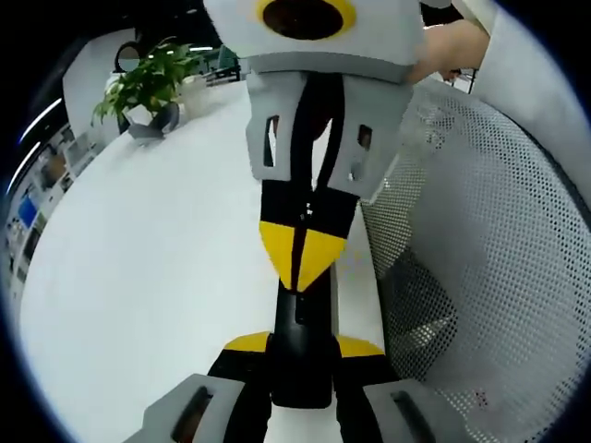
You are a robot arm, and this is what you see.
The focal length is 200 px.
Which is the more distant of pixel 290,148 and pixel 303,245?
Pixel 303,245
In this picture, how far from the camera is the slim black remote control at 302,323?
12.3 centimetres
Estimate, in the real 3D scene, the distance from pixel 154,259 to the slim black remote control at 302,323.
16.9 centimetres
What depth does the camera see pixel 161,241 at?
17.8 centimetres
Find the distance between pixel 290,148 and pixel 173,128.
54.8 centimetres
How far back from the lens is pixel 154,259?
16.3 centimetres
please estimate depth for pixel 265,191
10.6 centimetres
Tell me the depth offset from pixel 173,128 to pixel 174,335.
-27.6 centimetres
